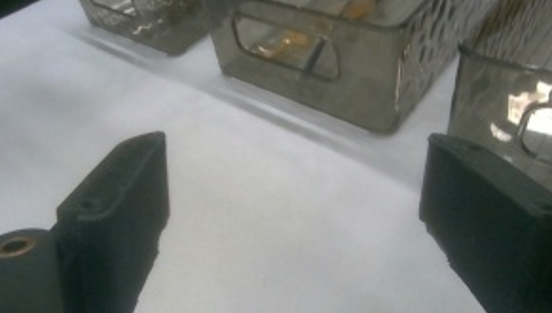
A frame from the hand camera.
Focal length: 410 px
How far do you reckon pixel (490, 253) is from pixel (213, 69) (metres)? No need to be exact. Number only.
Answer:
0.29
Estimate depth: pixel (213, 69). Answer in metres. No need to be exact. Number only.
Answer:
0.34
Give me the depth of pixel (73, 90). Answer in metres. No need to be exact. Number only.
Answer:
0.34
